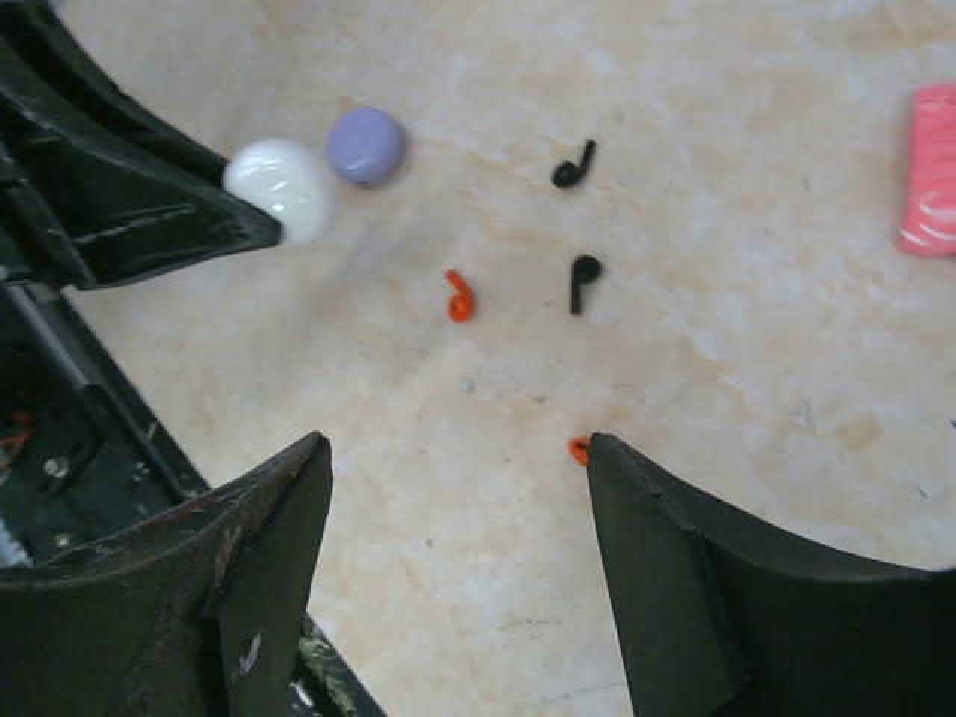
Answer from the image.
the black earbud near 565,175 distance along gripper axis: 21.0 cm
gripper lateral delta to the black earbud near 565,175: Right: 5.3 cm
